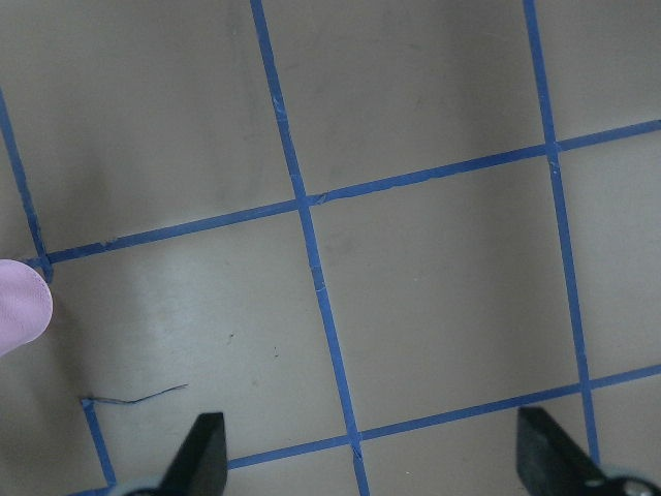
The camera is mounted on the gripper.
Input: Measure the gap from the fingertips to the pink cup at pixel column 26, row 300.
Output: 0.378 m.
